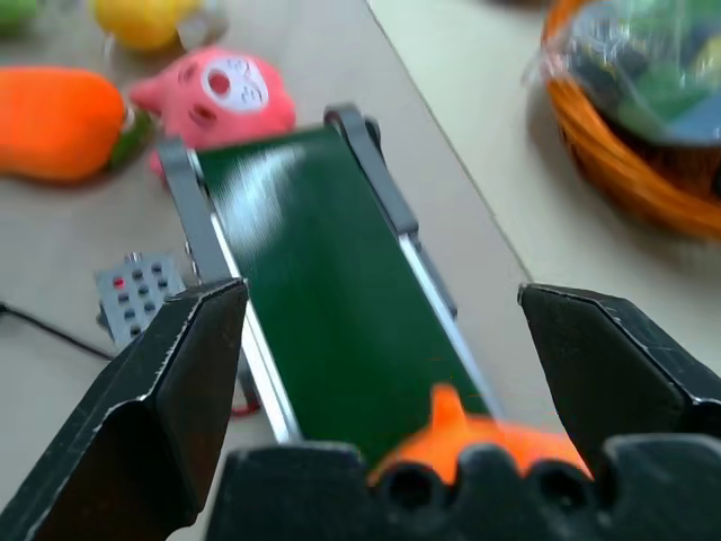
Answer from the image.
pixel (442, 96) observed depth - 38 centimeters
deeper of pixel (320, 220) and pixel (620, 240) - pixel (620, 240)
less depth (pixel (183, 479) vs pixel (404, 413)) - pixel (183, 479)
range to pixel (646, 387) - 6 centimeters
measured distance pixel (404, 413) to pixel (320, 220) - 10 centimeters
